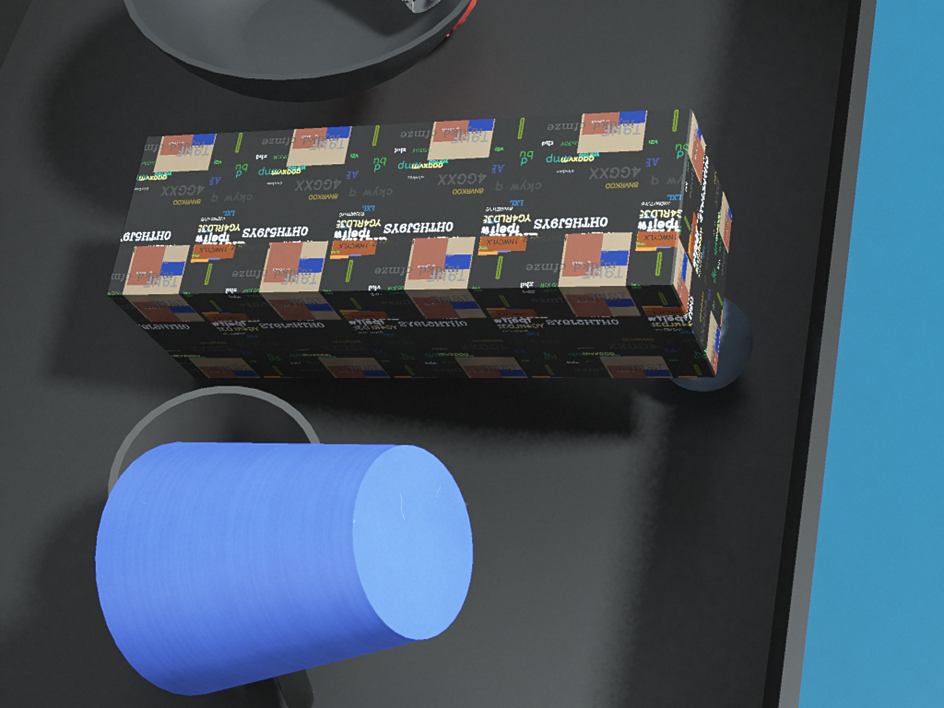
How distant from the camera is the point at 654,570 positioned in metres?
0.69

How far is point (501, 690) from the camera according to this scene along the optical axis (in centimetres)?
66.6

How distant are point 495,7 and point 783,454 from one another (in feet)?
0.90

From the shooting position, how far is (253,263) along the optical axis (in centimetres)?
67.0

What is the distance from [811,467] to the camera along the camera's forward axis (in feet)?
1.90

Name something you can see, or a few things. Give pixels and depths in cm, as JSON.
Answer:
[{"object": "box", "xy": [432, 250], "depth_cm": 64.6}]

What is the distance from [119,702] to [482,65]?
13.43 inches

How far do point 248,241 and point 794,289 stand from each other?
0.24 metres

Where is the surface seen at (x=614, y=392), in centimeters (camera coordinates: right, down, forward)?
(5.8, 1.6, 73.5)

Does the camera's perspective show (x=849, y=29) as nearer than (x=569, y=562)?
No

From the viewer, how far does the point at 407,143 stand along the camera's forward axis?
2.202 ft

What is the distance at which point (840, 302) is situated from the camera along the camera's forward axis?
61.3 cm

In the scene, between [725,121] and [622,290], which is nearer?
[622,290]

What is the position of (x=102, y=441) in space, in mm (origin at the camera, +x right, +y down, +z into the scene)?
(-151, 36, 734)

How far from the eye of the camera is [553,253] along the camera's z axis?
24.78 inches

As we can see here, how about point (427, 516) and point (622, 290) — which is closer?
point (427, 516)

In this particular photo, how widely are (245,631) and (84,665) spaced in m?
0.18

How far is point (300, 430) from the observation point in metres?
0.64
